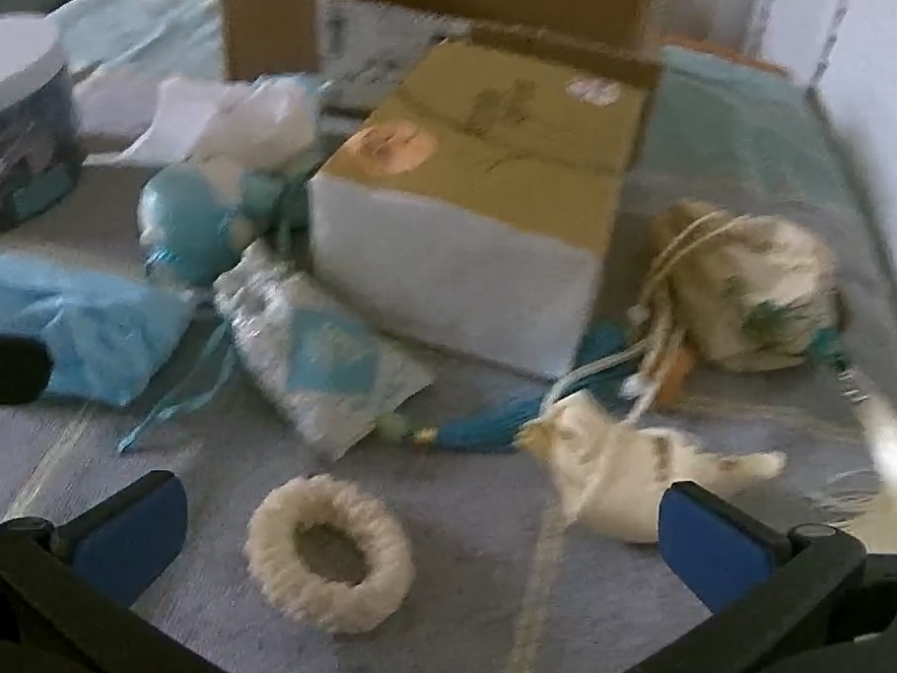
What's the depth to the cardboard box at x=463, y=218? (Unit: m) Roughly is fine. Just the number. 0.22
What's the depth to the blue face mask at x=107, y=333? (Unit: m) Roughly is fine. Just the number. 0.22
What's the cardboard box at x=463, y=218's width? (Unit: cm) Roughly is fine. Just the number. 9
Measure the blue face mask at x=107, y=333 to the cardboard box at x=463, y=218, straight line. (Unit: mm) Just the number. 117
